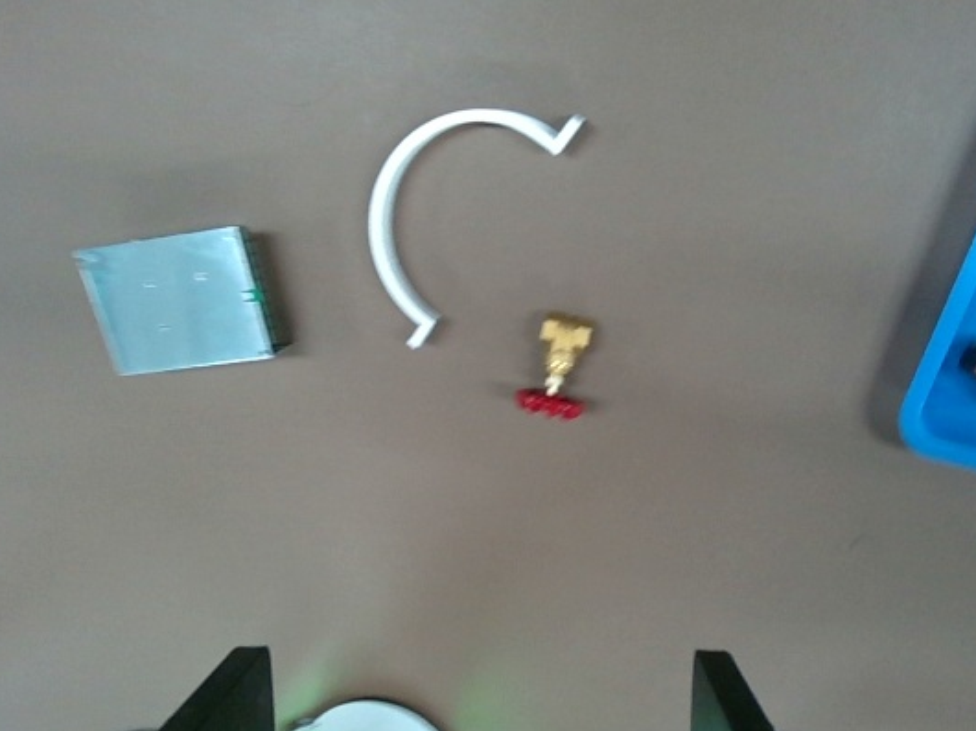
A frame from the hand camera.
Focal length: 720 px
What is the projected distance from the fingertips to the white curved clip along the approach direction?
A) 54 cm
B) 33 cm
B

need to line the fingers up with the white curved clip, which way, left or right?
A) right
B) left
A

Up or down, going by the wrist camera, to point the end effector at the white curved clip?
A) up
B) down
A

